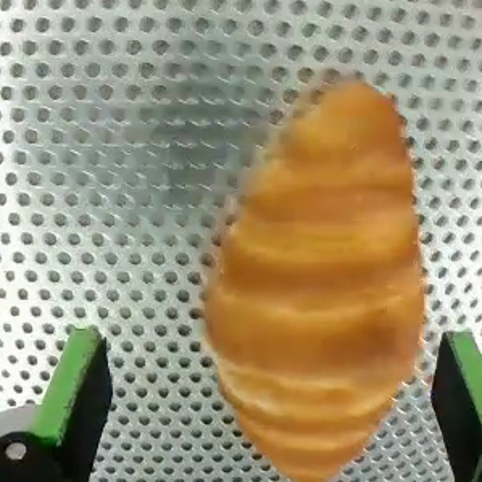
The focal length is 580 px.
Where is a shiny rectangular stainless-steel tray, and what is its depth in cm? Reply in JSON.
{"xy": [20, 92], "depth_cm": 16.9}
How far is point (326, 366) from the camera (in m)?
0.16
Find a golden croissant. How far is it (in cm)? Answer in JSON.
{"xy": [313, 299], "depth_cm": 15.5}
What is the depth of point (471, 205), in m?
0.20
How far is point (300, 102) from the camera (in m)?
0.18
